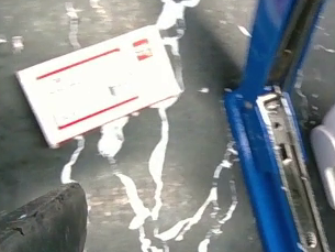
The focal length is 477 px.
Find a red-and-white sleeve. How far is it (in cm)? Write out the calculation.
Pixel: (99, 82)
Endpoints: (32, 110), (168, 60)
Size in pixels = √((168 - 32)² + (110 - 60)²) = 145 px
Physical size ≈ 6.9 cm
Distance from the camera = focal length · physical size / size in pixels = 477 · 6.9 / 145 = 22.7 cm
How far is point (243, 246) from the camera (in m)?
0.291
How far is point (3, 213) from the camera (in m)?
0.233
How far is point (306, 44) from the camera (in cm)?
22.3
